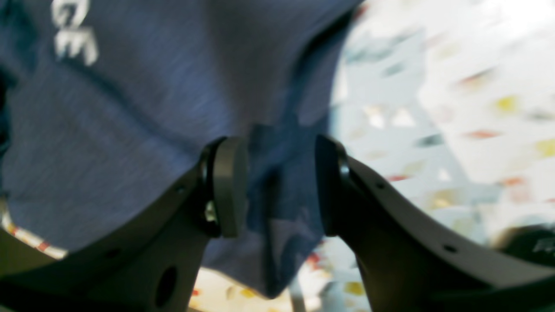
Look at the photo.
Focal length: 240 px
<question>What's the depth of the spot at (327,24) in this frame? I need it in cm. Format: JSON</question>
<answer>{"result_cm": 14.9}</answer>
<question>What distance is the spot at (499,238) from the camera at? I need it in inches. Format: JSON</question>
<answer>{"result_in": 5.9}</answer>
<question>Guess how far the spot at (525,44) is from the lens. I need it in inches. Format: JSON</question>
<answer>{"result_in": 5.3}</answer>
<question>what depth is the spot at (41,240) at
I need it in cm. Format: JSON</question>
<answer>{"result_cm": 20.3}</answer>
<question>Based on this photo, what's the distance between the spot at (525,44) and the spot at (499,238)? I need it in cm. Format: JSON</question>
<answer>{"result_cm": 11.9}</answer>
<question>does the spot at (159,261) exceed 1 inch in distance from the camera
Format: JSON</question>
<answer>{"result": true}</answer>
